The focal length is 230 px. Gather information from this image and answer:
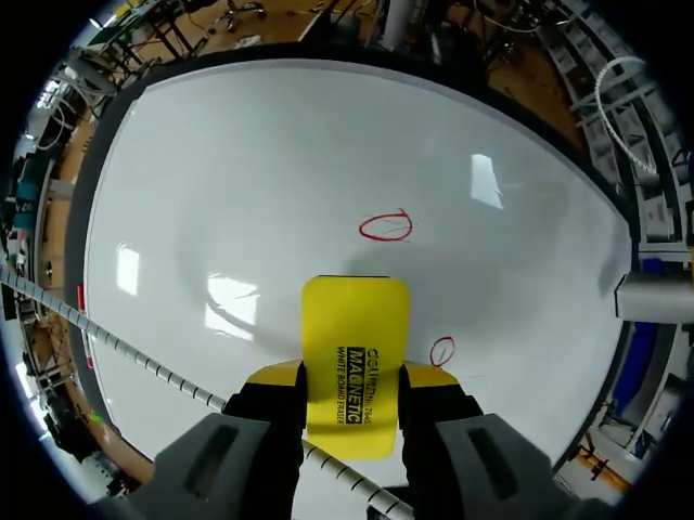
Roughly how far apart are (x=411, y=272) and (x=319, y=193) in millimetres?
87

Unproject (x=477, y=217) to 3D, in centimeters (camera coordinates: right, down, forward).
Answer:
(10.0, -3.8, 16.1)

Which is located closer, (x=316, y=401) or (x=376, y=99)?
(x=316, y=401)

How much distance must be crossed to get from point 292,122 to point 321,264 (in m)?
0.12

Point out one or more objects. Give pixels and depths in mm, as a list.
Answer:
- eraser (356, 358): 89 mm

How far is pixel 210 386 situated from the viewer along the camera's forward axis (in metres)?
0.16

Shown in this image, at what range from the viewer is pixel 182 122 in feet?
0.49

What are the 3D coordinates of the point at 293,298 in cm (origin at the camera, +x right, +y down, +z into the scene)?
(-4.2, 2.4, 15.7)

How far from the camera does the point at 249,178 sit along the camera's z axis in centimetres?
15.5

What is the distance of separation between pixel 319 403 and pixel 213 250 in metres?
0.14

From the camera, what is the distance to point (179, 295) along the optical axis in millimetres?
154

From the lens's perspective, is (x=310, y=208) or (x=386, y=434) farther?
(x=310, y=208)

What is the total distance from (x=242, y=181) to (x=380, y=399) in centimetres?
17.1

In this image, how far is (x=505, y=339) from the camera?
0.16 meters

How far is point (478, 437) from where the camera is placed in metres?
0.04

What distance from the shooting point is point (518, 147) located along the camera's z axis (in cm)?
16.1

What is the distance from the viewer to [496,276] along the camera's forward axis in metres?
0.16
